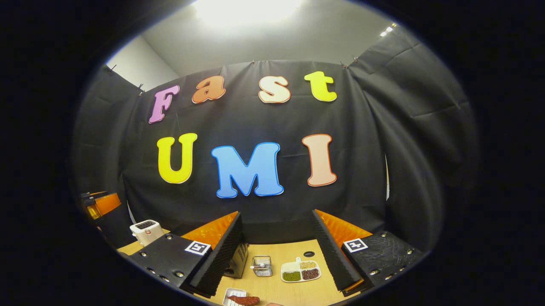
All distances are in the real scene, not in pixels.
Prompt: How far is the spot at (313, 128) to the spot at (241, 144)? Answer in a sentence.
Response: Measured point to point, the spot at (313, 128) and the spot at (241, 144) are 382 millimeters apart.

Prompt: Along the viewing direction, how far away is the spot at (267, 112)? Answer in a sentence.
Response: Looking through the camera, the spot at (267, 112) is about 678 millimeters away.

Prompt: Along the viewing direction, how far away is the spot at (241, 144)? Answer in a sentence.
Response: Judging by eye, the spot at (241, 144) is 654 millimeters from the camera.

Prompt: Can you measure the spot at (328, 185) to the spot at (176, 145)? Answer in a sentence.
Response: Taking depth into account, the spot at (328, 185) and the spot at (176, 145) are 874 millimeters apart.

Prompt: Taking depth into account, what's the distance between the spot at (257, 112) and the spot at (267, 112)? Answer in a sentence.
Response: The distance from the spot at (257, 112) to the spot at (267, 112) is 53 millimeters.

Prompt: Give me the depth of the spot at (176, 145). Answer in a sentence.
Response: The spot at (176, 145) sits 628 millimeters from the camera.

